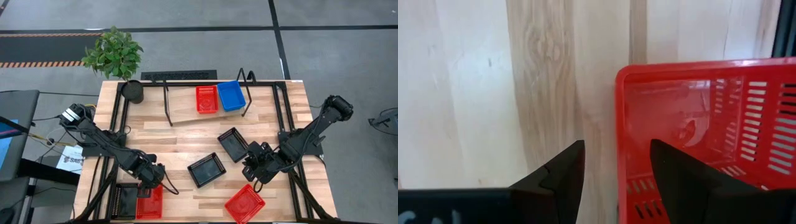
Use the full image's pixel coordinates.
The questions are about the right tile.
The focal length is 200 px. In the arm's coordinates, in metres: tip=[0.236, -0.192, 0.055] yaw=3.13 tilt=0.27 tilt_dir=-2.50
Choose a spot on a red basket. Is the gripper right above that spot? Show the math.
Red basket: at (709, 124)
Going straight down, the gripper lands at: (594, 122)
Gap right in the picture ~ 0.112 m
Gap up in the picture ~ -0.007 m
Picture right, in the arm's axes = (cos(yaw), sin(yaw)) = (cos(3.13), sin(3.13)) = (-1.000, 0.012)
Picture up, in the arm's axes = (-sin(yaw), cos(yaw)) = (-0.012, -1.000)
Move = gap right * picture right + gap up * picture up = 0.112 * (-1.000, 0.012) + (-0.007) * (-0.012, -1.000) = (-0.112, 0.008) m
Target = tip + move = (0.236, -0.192) + (-0.112, 0.008) = (0.124, -0.184) m
Length of the move = sqrt((-0.112)**2 + 0.008**2) = 0.112 m
Lined up (within 0.02 m)? 0.112 >= 0.02, so no
